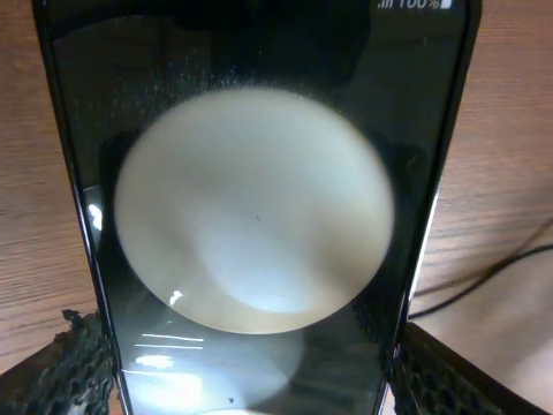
Between the surface at [97, 150] and the surface at [497, 93], the greater distance from the camera belongs to the surface at [497, 93].
The estimated depth of the surface at [313, 134] from the camera is 2.7 in.
From the lens, the surface at [504, 218] is about 10.1 in away.
The camera's distance to the surface at [408, 264] comes out to 3.2 in.
From the viewpoint of this photo, the surface at [548, 186] is 10.2 in away.
In camera coordinates, the surface at [37, 99] has a depth of 5.5 in.
